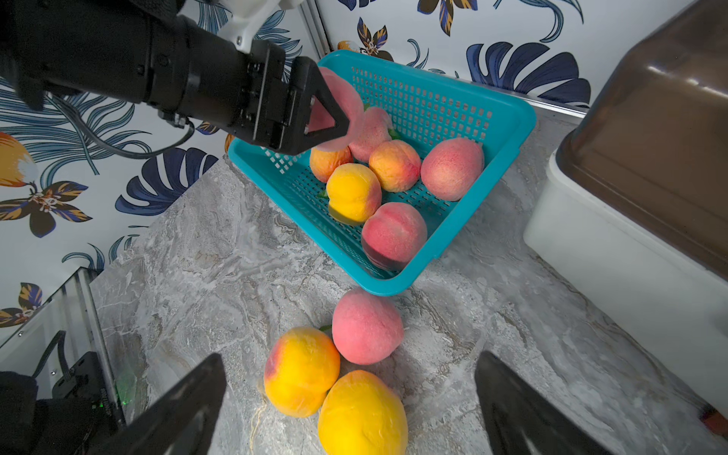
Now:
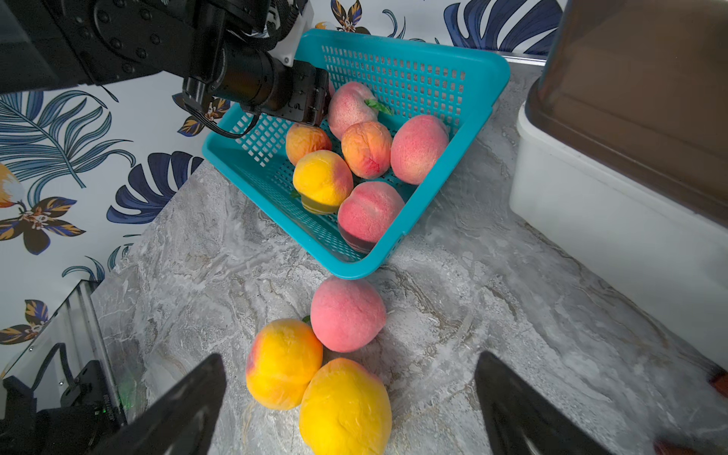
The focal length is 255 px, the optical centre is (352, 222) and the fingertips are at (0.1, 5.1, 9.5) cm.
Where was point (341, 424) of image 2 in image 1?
[365, 435]
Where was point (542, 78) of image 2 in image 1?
[575, 132]
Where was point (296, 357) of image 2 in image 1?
[318, 366]
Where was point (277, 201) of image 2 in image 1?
[302, 208]
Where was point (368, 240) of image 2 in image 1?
[393, 258]
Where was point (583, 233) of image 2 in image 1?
[595, 273]
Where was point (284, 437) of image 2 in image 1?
[293, 444]
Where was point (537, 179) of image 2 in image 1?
[558, 219]
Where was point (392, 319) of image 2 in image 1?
[407, 335]
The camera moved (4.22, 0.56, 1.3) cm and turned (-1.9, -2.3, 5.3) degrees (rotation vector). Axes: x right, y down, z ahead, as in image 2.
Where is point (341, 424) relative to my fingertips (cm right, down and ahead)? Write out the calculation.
Same point in image 1: (365, 435)
Lens distortion: small
Corrected for the turn = (365, 435) rotated by (1.9, 2.3, -5.3) degrees = (394, 419)
Parallax in x = 394 − 341 = 53 px
Pixels from centre = 394 − 352 = 42 px
Depth = (focal length × move right − pixels from centre × move ahead) / parallax = (255 × 4.22 − 42 × 1.3) / 53 = (1076.1 − 54.6) / 53 = 1021.5 / 53 = 19.3 cm
Right of the camera ≈ -0.8 cm
Down from the camera ≈ 14.3 cm
Offset = (right, down, depth) − fingertips = (-0.8, 14.3, 19.3) − (0.1, 5.1, 9.5) = (-0.9, 9.2, 9.8) cm
Between the fingers? no
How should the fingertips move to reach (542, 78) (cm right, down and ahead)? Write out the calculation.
Same point in image 1: (575, 132)
Lens distortion: small
Corrected for the turn = (575, 132) rotated by (1.9, 2.3, -5.3) degrees = (587, 97)
Parallax in x = 587 − 542 = 45 px
Pixels from centre = 587 − 352 = 235 px
Depth = (focal length × move right − pixels from centre × move ahead) / parallax = (255 × 4.22 − 235 × 1.3) / 45 = (1076.1 − 305.5) / 45 = 770.6 / 45 = 17.1 cm
Right of the camera ≈ 12.7 cm
Down from the camera ≈ -9.0 cm
Offset = (right, down, depth) − fingertips = (12.7, -9.0, 17.1) − (0.1, 5.1, 9.5) = (12.6, -14.1, 7.6) cm
Between the fingers? no
